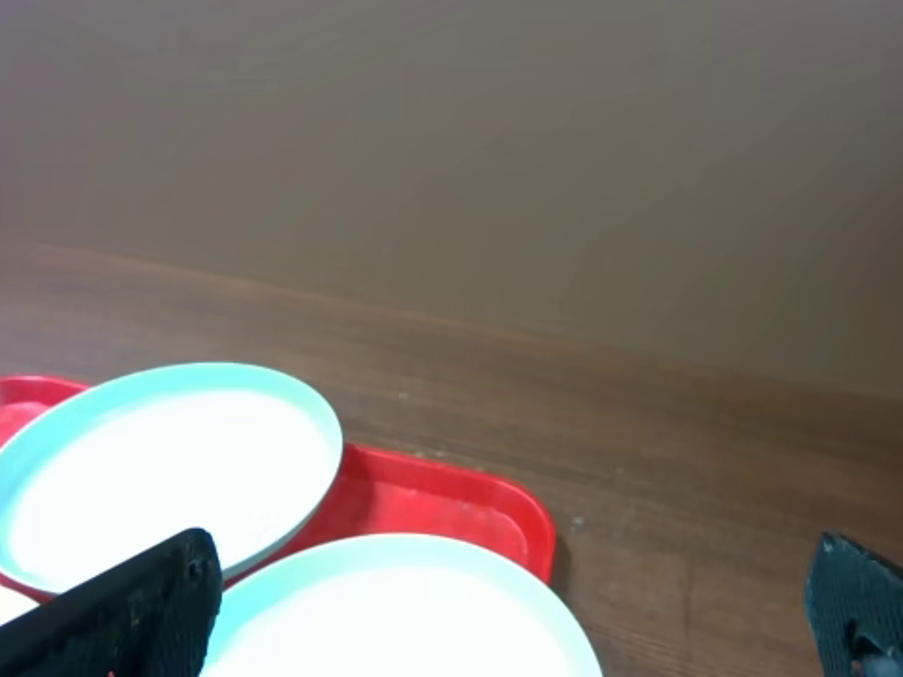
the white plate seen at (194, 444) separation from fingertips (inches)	14.2
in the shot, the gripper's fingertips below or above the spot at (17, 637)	above
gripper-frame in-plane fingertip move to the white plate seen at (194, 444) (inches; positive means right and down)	-8.2, 6.1
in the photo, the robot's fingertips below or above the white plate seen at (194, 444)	below
